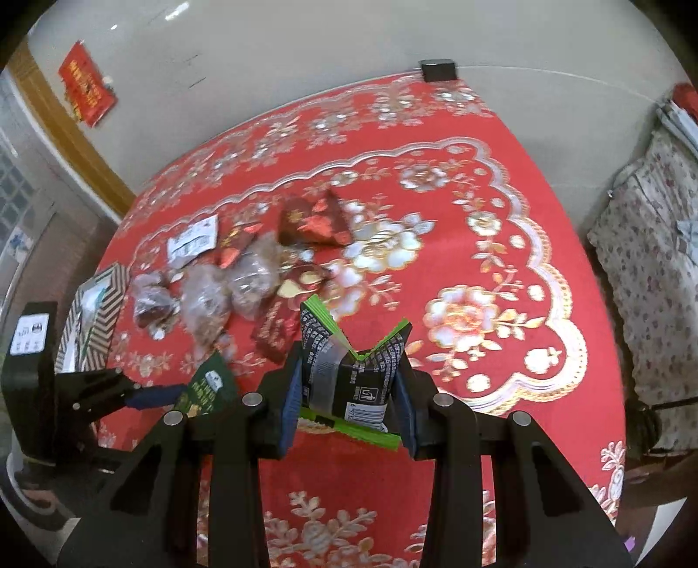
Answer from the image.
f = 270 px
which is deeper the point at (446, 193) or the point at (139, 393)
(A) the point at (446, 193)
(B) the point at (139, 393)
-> (A)
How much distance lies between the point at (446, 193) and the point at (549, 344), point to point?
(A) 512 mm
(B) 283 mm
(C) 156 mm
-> (C)
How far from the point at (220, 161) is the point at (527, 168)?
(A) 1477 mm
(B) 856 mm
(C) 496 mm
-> (C)
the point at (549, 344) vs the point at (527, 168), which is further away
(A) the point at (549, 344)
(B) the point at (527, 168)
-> (B)
